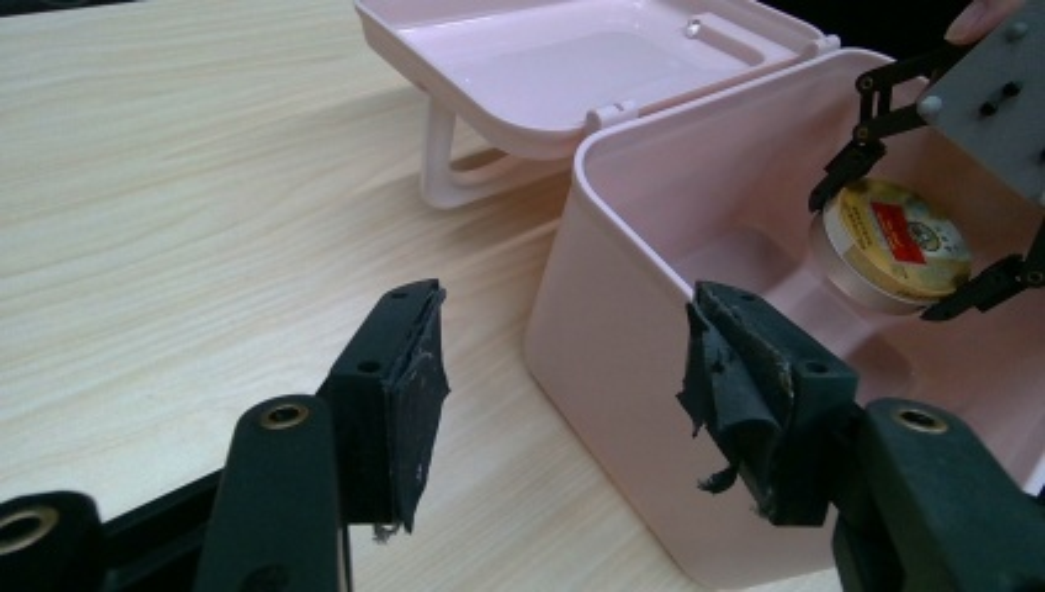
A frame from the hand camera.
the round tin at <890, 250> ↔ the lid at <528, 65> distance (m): 0.204
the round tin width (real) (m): 0.064
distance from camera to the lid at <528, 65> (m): 0.292
